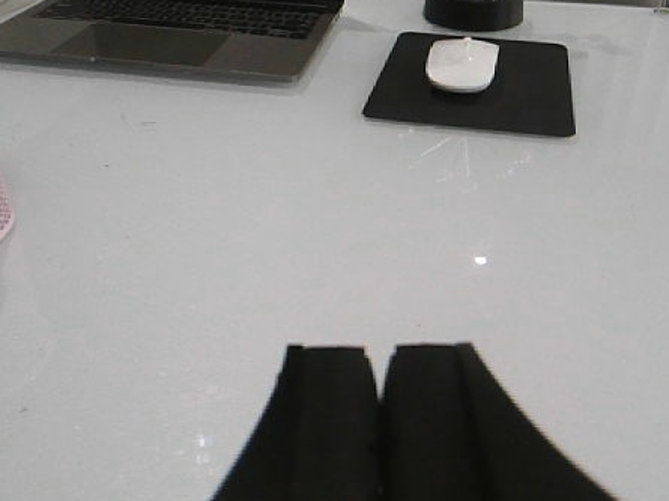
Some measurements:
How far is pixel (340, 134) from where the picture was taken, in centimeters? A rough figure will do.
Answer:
Close to 55 cm.
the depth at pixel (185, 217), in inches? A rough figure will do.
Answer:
The camera is 18 in from pixel (185, 217).
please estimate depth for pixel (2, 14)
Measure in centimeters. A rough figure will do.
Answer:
76 cm from the camera.
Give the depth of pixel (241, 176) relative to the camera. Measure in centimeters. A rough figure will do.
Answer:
49 cm from the camera.
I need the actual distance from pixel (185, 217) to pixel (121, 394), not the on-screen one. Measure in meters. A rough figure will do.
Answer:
Straight line: 0.14 m.
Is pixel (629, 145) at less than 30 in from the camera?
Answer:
yes
